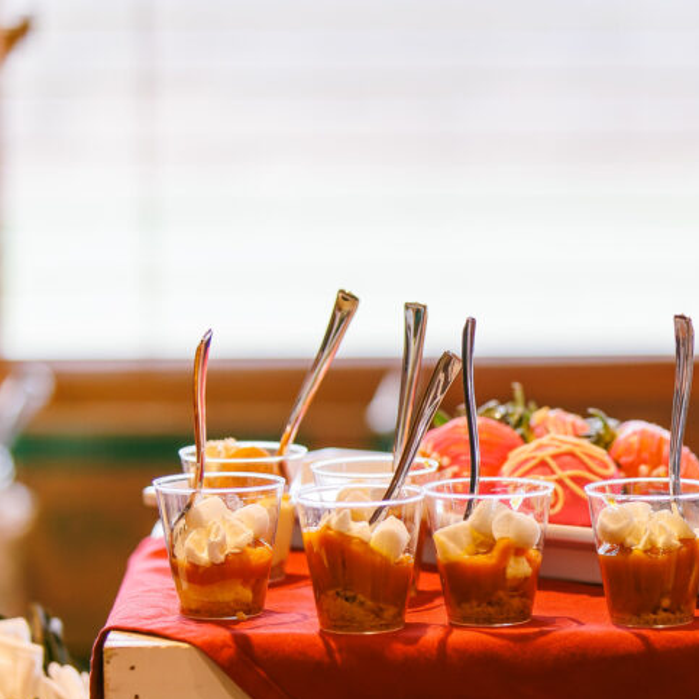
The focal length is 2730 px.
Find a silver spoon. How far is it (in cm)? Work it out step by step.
Location: (471, 407)
Endpoints: (468, 317), (471, 518)
Span in the image = sqrt((471 - 468)^2 + (518 - 317)^2) = 201 px
Actual span ≈ 8.2 cm
Depth = focal length * actual span / span in the image = 2730 * 8.2 / 201 = 111.4 cm
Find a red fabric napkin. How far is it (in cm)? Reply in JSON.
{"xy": [663, 696], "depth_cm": 107.0}
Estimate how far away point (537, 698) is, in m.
1.07
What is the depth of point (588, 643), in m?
1.07
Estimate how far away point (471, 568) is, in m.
1.08
